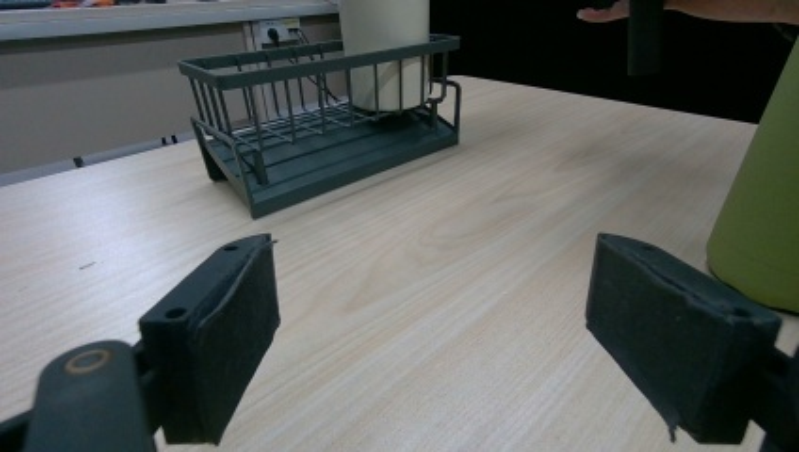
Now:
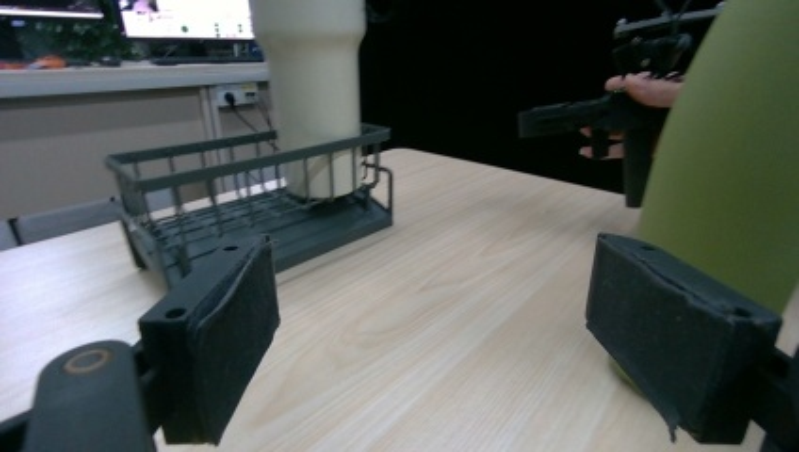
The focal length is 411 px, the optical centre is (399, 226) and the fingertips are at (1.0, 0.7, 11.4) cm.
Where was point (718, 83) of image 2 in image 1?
out of view
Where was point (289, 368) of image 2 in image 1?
[371, 265]
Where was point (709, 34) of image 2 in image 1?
out of view
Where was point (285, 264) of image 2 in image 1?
[356, 175]
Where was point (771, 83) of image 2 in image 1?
out of view
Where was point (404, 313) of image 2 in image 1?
[481, 220]
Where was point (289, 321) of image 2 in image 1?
[365, 226]
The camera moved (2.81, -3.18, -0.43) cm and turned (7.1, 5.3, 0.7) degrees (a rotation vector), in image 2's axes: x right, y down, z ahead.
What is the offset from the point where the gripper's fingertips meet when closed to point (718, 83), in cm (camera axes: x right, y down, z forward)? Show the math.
In image 1: out of view, so can't triangulate
Estimated depth ≈ 16.9 cm
Right of the camera ≈ 13.3 cm
Down from the camera ≈ -5.9 cm
From the fingertips = (right, down, depth) - fingertips = (13.3, -5.9, 16.9) - (1.0, 0.7, 11.4) = (12.3, -6.6, 5.5) cm
If I closed now, would that point be between the fingertips? no
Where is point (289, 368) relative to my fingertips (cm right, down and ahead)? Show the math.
In image 1: (371, 265)
Lens distortion: small
Without the rotation = (371, 265) rotated by (-7.1, -5.3, -0.7) degrees = (332, 319)
Parallax in y = 319 - 368 = -49 px
Pixels from centre = 319 - 226 = 93 px
Depth = (focal length * move down - pixels from centre * move ahead) / parallax = (411 * (-3.18) - 93 * (-0.43)) / (-49) = (-1306.98 - (-39.99)) / (-49) = -1266.99 / (-49) = 25.9 cm
Right of the camera = (x - centre x) * depth / focal length = (289 - 399) * 25.9 / 411 = -6.9 cm
Down from the camera = (y - centre y) * depth / focal length = (368 - 226) * 25.9 / 411 = 8.9 cm
From the fingertips = (right, down, depth) - fingertips = (-6.9, 8.9, 25.9) - (1.0, 0.7, 11.4) = (-7.9, 8.2, 14.5) cm
If I closed now, would that point be between the fingertips? no
